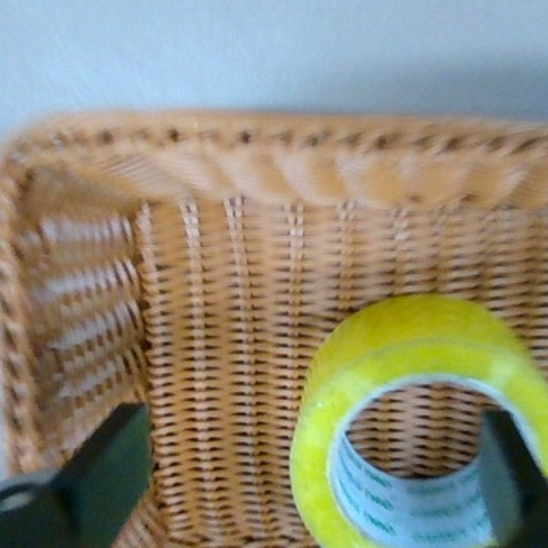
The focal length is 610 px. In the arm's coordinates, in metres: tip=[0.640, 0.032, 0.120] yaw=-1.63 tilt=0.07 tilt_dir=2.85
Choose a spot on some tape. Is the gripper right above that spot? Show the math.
Tape: at (402, 531)
Going straight down, the gripper lands at: (334, 313)
Offset right in the image: about 0.028 m
Offset up in the image: about -0.085 m
Image right, in the arm's axes = (cos(yaw), sin(yaw)) = (cos(-1.63), sin(-1.63)) = (-0.059, -0.998)
Image up, in the arm's axes = (-sin(yaw), cos(yaw)) = (0.998, -0.059)
Move = offset right * image right + offset up * image up = 0.028 * (-0.059, -0.998) + (-0.085) * (0.998, -0.059) = (-0.086, -0.023) m
Target = tip + move = (0.640, 0.032) + (-0.086, -0.023) = (0.554, 0.009) m
Length of the move = sqrt((-0.086)^2 + (-0.023)^2) = 0.089 m
Lined up (within 0.02 m)? 0.089 >= 0.02, so no
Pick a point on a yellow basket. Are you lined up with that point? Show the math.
Yellow basket: at (177, 256)
Going straight down, the gripper lands at: (334, 313)
Offset right in the image: about -0.070 m
Offset up in the image: about 0.029 m
Image right, in the arm's axes = (cos(yaw), sin(yaw)) = (cos(-1.63), sin(-1.63)) = (-0.059, -0.998)
Image up, in the arm's axes = (-sin(yaw), cos(yaw)) = (0.998, -0.059)
Move = offset right * image right + offset up * image up = -0.070 * (-0.059, -0.998) + 0.029 * (0.998, -0.059) = (0.033, 0.068) m
Target = tip + move = (0.640, 0.032) + (0.033, 0.068) = (0.673, 0.100) m
Length of the move = sqrt(0.033^2 + 0.068^2) = 0.076 m
Lined up (within 0.02 m)? 0.076 >= 0.02, so no
